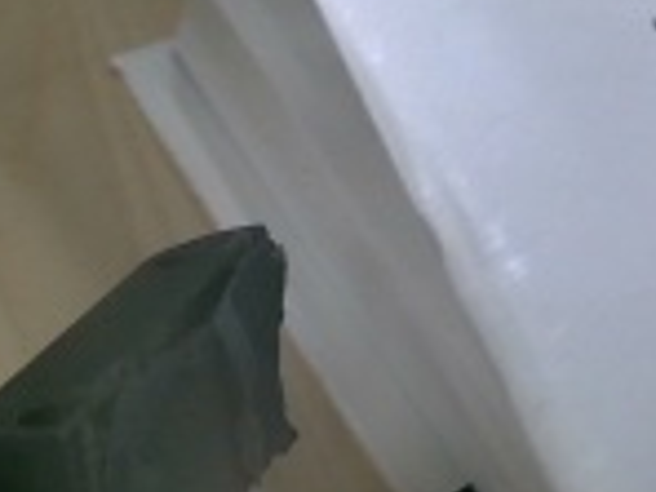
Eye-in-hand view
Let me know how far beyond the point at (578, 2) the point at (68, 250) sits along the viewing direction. roughly 7.3 cm
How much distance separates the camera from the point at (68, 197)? roughly 16.5 cm
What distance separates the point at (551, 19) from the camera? roughly 8.6 cm
